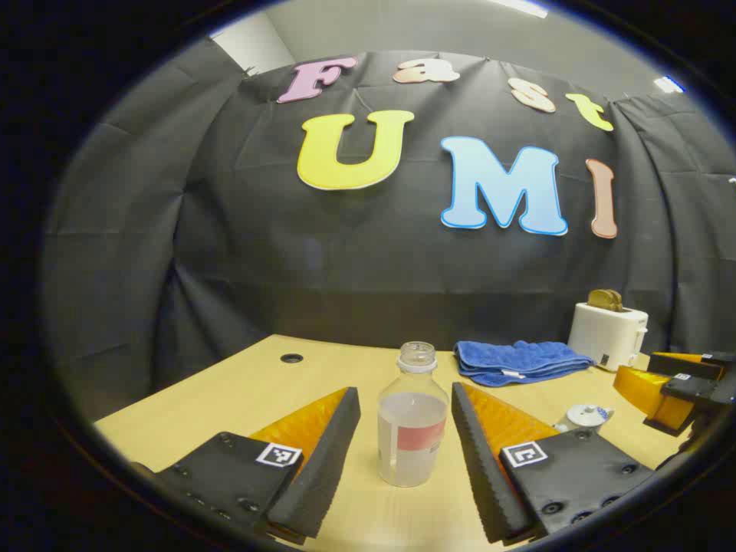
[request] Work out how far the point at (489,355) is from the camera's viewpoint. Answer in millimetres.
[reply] It's about 505 mm away.
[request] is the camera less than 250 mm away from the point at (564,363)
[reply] no
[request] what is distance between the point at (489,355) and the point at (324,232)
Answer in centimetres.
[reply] I'd say 56.6 cm.
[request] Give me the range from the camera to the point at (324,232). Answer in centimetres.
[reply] 67.3 cm or so.
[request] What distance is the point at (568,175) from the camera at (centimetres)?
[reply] That's 52.3 cm.
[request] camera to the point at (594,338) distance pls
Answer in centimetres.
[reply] Depth: 43.3 cm.
